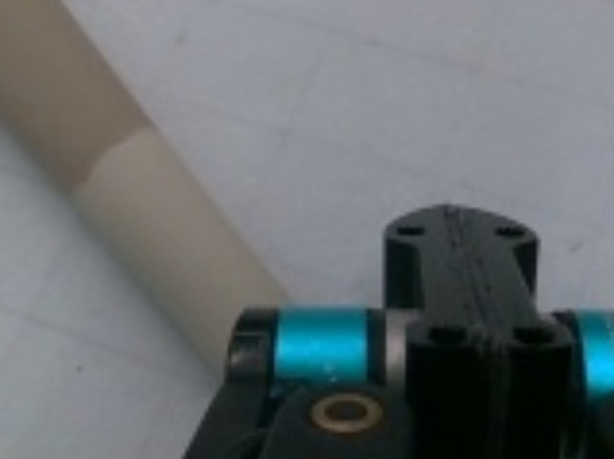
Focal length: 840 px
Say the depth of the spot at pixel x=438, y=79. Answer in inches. 5.1 inches.
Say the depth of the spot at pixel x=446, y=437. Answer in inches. 2.9 inches.
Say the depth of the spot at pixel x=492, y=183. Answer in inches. 4.7 inches.
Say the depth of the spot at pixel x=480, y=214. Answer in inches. 3.8 inches.
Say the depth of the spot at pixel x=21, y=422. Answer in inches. 4.5 inches.
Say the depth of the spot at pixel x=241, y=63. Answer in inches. 5.3 inches.
